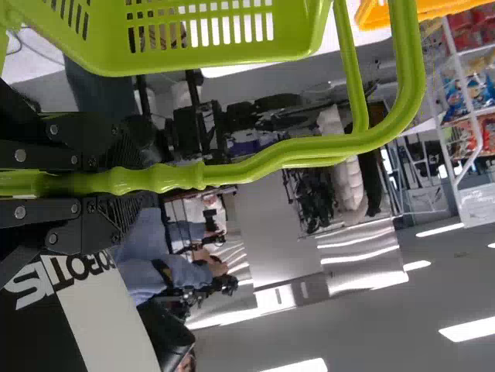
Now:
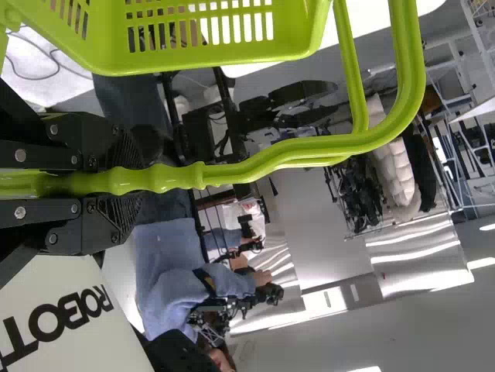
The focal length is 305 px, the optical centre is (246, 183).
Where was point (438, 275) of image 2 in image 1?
[378, 275]
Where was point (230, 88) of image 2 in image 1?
[198, 86]
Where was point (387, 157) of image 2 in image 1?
[341, 164]
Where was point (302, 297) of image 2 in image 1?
[255, 294]
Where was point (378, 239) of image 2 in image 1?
[328, 242]
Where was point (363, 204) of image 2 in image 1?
[317, 207]
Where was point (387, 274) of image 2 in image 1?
[335, 273]
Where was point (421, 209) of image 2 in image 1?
[367, 214]
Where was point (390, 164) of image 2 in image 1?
[343, 171]
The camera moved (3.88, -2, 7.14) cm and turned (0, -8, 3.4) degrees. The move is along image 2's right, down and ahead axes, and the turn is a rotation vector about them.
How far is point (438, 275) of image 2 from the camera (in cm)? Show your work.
Same point in image 1: (378, 275)
Lens distortion: small
Without the rotation = (378, 275) rotated by (0, 8, -3.4) degrees = (438, 272)
Disparity in y = 272 − 275 = -3 px, too small to triangulate
Depth ≈ 348.9 cm
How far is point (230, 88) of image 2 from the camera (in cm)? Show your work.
Same point in image 1: (198, 86)
Lens distortion: small
Without the rotation = (198, 86) rotated by (0, 8, -3.4) degrees = (235, 89)
Disparity in x = 235 − 230 = 5 px, too small to triangulate
Depth ≈ 249.9 cm
